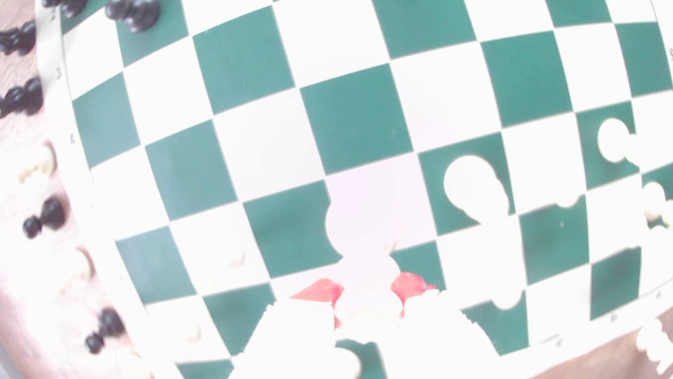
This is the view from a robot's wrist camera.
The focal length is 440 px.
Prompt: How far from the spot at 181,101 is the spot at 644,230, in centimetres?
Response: 21.4

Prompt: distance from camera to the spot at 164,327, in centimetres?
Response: 19.1

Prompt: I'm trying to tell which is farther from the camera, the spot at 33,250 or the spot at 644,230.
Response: spot at 33,250

